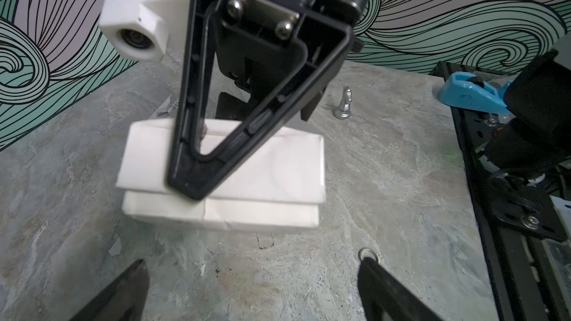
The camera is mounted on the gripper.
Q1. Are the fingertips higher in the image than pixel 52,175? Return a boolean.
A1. False.

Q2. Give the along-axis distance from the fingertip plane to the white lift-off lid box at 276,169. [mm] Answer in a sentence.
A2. The approach-axis offset between the TCP and the white lift-off lid box at 276,169 is 8 millimeters.

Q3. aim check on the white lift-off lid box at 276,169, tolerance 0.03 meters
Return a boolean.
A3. False

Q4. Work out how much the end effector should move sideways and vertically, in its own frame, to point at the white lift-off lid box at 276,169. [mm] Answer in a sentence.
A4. To center the white lift-off lid box at 276,169 on the tool axis, the gripper moves 9 millimeters to the right and 40 millimeters up.

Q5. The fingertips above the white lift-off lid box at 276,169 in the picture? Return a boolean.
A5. False.

